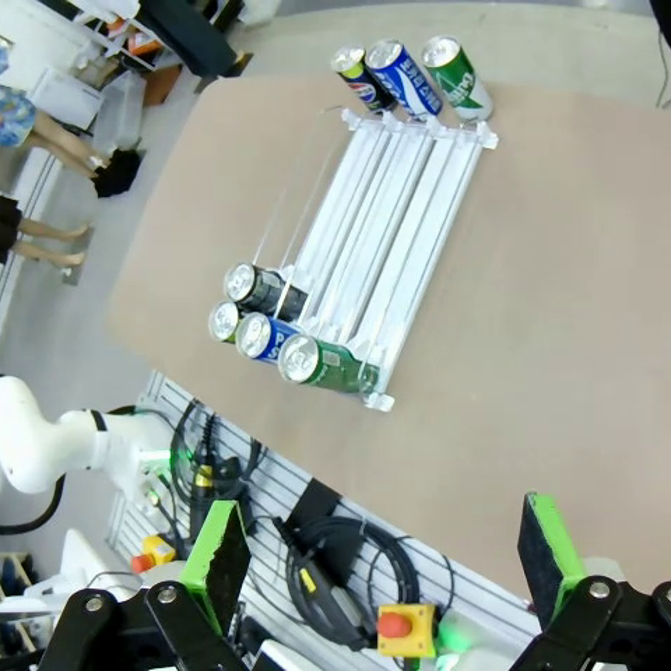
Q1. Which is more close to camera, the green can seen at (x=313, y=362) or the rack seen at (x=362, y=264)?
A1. green can

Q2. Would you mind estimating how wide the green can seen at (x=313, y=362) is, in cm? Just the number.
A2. 4.8

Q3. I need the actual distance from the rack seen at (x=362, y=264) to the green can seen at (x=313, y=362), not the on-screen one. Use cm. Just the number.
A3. 20.6

